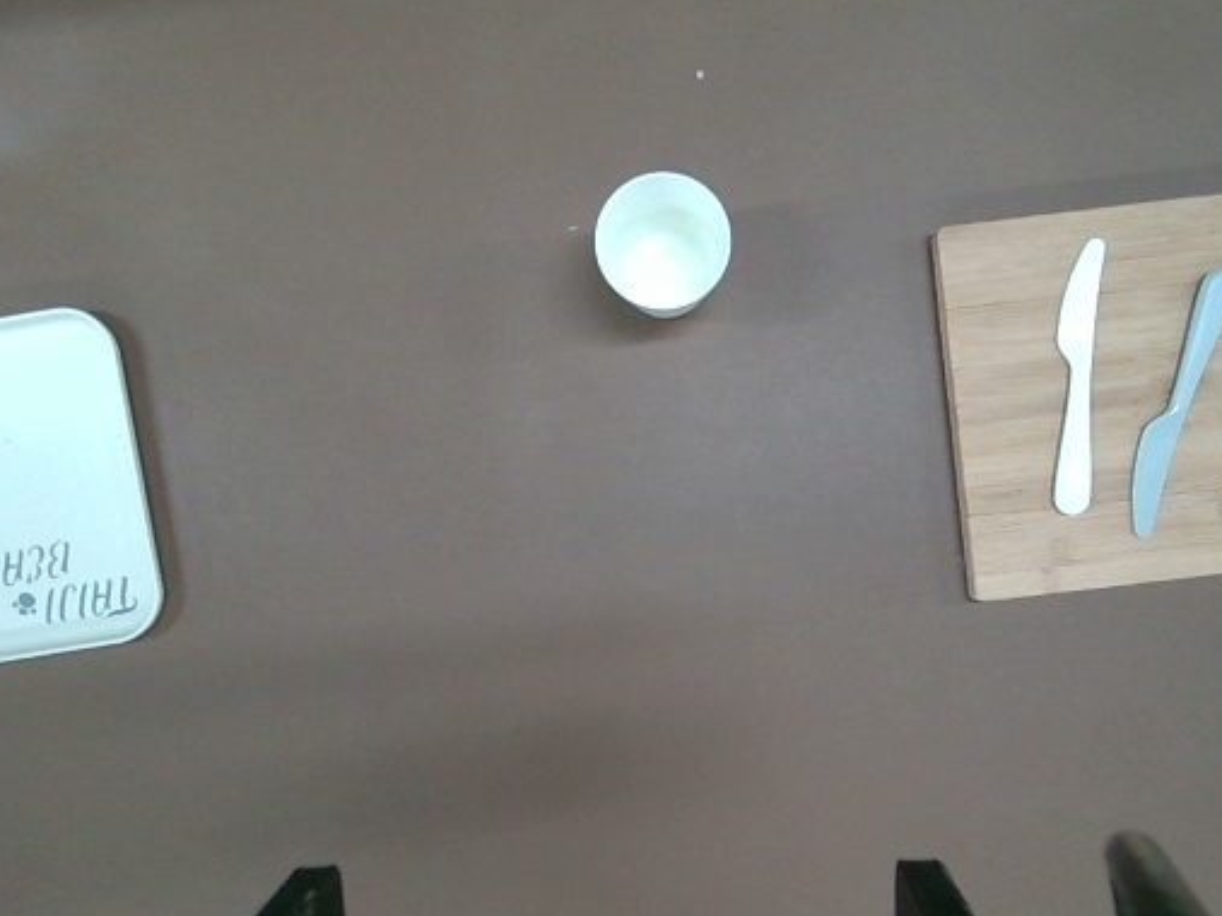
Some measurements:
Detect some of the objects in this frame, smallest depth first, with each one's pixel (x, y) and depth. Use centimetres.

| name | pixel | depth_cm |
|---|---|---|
| white knife | [1076, 329] | 58.7 |
| white cup | [661, 237] | 58.9 |

